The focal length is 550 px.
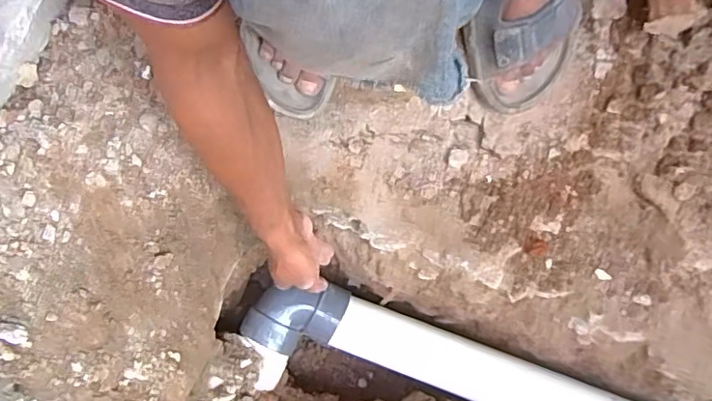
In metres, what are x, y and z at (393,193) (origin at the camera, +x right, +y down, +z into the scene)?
(0.041, -0.008, 0.693)

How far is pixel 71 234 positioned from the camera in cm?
57.1

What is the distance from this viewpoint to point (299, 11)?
22.7 cm

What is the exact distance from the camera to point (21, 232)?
1.855ft

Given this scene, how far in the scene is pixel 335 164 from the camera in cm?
66.2

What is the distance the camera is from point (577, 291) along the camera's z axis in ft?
2.370

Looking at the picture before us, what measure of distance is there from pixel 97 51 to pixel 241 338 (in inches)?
16.03

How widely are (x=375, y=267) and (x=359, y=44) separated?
1.788ft

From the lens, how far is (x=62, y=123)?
57.4cm

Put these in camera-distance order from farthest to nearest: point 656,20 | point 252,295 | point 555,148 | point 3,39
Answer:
point 252,295 → point 555,148 → point 656,20 → point 3,39

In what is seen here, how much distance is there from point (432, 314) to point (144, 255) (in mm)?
412

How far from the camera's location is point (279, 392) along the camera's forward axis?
2.433 ft

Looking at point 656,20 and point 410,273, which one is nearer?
point 656,20

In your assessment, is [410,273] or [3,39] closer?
[3,39]

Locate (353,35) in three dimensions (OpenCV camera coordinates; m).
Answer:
(-0.003, -0.067, 0.232)

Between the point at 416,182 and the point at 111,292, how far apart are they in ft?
1.259

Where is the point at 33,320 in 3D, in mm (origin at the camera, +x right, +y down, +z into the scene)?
(-363, 135, 564)

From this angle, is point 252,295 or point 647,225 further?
point 252,295

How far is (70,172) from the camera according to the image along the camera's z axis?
0.571 meters

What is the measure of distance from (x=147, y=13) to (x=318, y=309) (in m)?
0.502

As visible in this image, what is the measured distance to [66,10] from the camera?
628mm

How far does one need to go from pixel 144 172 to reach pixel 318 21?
42.3cm

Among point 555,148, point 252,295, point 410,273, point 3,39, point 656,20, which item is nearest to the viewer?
point 3,39
